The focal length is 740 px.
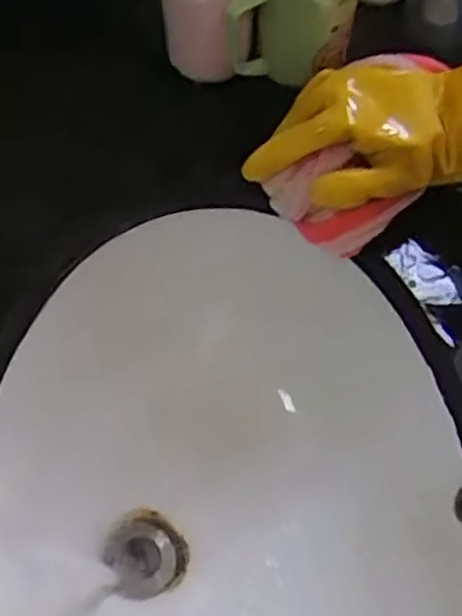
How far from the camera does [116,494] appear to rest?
60.0cm

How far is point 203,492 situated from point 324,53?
0.37 meters

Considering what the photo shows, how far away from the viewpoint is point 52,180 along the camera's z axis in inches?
26.53

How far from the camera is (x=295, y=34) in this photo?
0.58 metres

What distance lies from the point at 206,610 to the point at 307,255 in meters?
0.29

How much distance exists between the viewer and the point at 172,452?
24.18 inches

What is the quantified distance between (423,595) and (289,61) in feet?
1.39

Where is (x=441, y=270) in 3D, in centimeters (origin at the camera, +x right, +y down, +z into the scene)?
(15.8, -2.8, 55.9)

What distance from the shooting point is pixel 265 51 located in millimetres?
604

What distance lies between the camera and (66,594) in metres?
0.57

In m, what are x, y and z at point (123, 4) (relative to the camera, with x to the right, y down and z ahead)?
(-0.109, -0.307, 0.750)

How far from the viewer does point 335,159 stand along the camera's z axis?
0.52m

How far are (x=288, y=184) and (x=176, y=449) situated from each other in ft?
0.79

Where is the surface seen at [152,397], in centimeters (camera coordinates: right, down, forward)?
(-6.4, 7.3, 60.5)

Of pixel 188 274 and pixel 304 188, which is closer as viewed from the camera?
pixel 304 188

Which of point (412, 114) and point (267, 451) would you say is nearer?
point (412, 114)

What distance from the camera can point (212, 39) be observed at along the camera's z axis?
0.58 metres

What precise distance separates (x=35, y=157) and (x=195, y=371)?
0.792ft

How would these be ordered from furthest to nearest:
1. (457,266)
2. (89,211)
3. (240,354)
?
(89,211) → (240,354) → (457,266)

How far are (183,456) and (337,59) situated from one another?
1.156 feet

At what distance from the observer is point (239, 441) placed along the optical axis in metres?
0.63

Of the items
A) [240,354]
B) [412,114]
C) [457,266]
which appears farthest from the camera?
[240,354]
